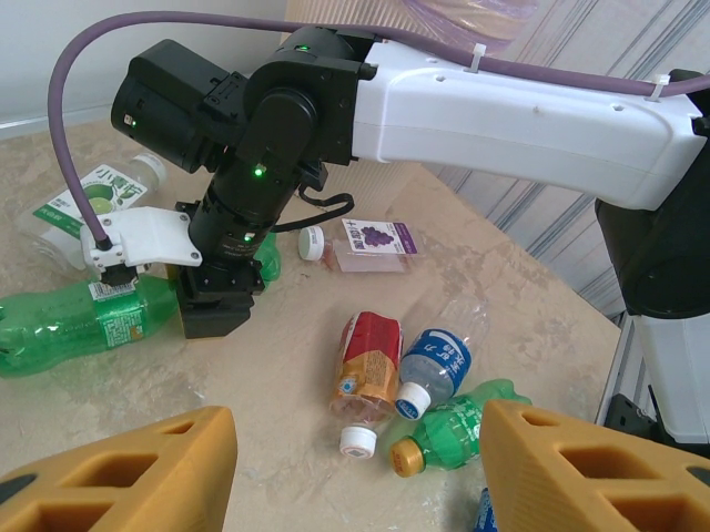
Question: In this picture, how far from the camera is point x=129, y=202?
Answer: 42.7 centimeters.

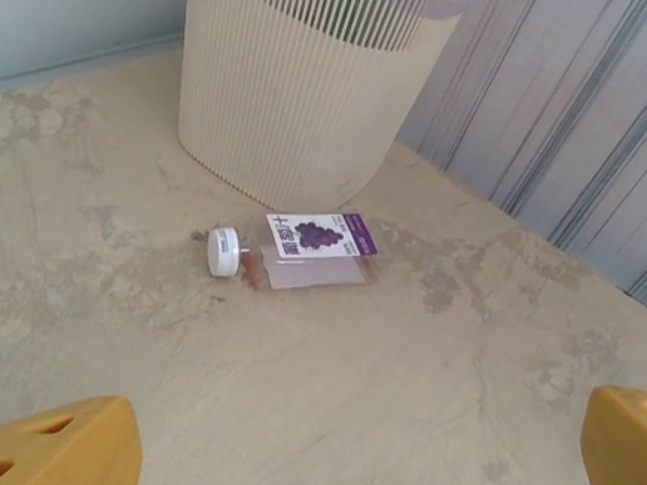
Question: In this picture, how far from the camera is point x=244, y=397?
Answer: 43.0 centimeters.

